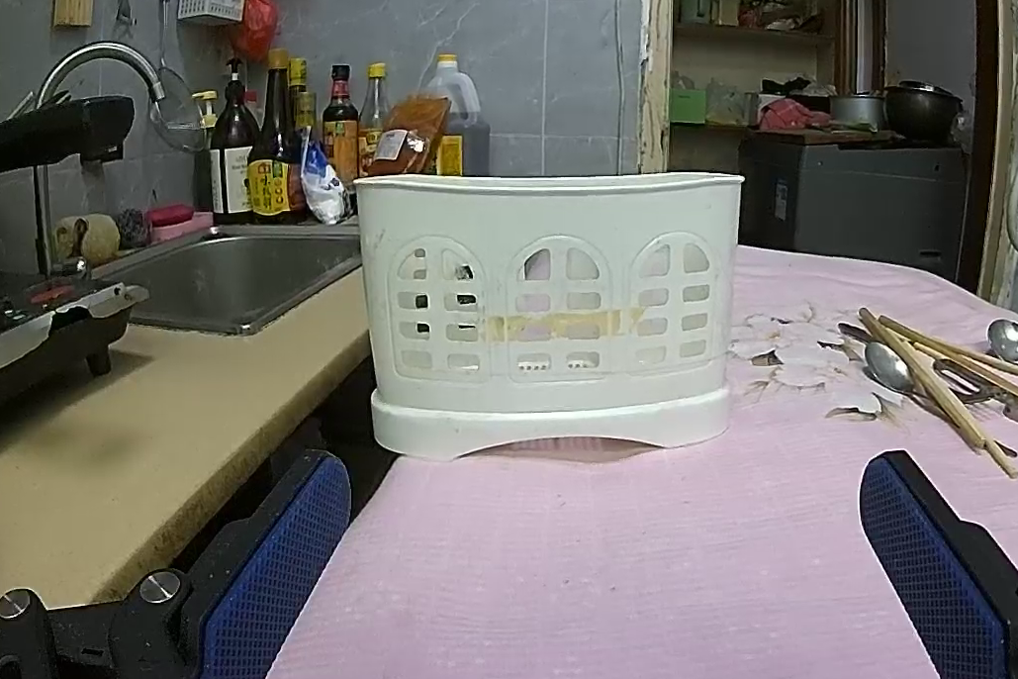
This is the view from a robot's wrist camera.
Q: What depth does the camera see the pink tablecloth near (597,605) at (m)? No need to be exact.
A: 0.18 metres
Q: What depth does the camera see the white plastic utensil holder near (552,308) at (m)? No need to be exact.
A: 0.26 metres
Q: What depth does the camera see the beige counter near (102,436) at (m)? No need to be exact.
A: 0.23 metres
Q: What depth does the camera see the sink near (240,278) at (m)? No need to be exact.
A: 0.76 metres
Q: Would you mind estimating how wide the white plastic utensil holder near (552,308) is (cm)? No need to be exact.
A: 12 centimetres
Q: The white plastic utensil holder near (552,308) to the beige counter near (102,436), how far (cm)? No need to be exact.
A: 25 centimetres
